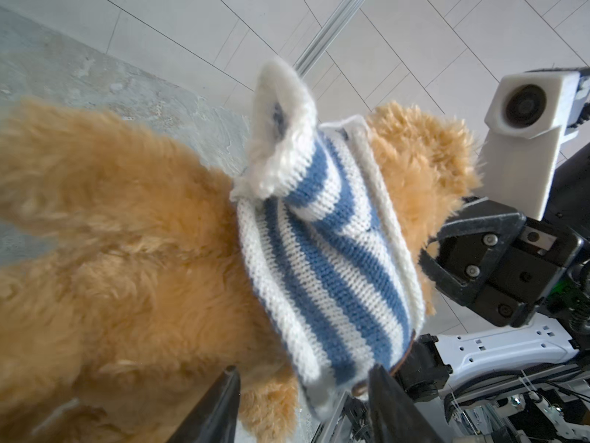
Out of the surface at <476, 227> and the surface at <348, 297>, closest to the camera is the surface at <348, 297>.
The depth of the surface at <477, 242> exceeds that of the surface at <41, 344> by 74 mm.
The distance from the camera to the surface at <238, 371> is 95 mm.
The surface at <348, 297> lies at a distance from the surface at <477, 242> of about 123 mm.
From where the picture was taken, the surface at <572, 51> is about 544 mm away.
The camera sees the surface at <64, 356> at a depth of 84 mm.
